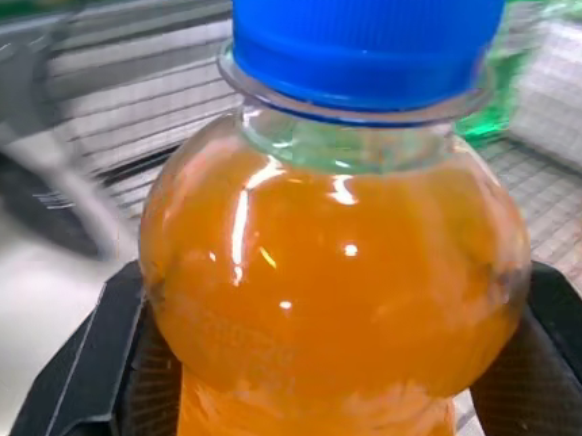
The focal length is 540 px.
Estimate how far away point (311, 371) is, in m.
0.064
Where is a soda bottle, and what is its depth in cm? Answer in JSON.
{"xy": [336, 321], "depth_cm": 6.2}
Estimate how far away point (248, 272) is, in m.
0.064
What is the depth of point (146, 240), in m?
0.072
